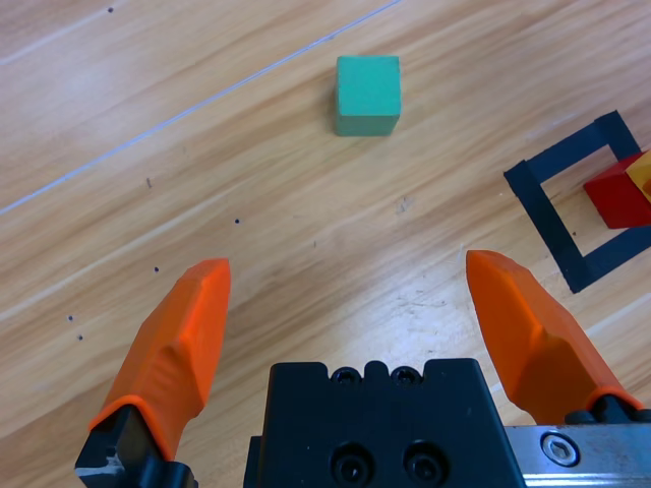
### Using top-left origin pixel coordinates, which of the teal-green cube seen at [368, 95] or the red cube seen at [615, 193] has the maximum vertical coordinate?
the red cube

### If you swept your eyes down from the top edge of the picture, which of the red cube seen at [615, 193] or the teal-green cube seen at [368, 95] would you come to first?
the teal-green cube

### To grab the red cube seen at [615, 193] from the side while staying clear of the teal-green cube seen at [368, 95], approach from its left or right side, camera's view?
right

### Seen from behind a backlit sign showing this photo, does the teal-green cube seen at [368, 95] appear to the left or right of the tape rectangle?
right

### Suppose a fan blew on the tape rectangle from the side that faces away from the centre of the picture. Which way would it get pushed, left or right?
left

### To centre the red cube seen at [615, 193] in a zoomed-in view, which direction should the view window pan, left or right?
right

